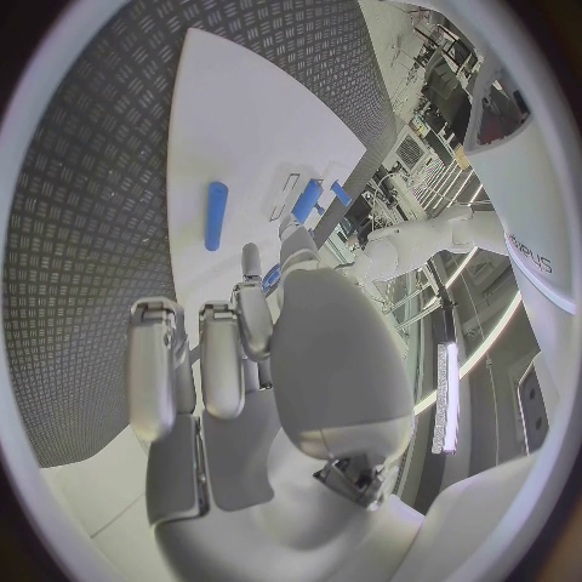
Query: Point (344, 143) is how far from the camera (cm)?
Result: 20.9 cm
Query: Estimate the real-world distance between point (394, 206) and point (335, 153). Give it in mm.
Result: 706 mm
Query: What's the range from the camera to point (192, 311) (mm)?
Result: 222 mm
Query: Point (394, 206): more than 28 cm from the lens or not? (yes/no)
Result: yes
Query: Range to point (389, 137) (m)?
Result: 0.357 m
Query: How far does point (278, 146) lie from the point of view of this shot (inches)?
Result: 5.0 in
